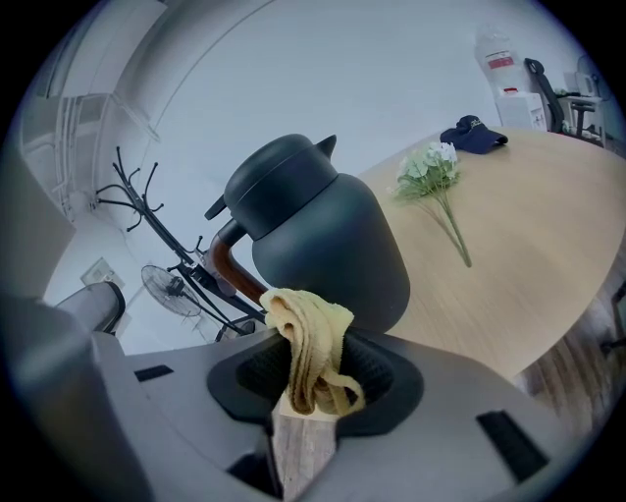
sensor-to-point at 291,275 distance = 10.4 centimetres.
depth order the point at 311,386 vs the point at 184,284 - farther = The point at 184,284.
the point at 412,305 vs the point at 406,231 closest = The point at 412,305.
the point at 406,231 ↔ the point at 311,386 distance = 29.0 centimetres.
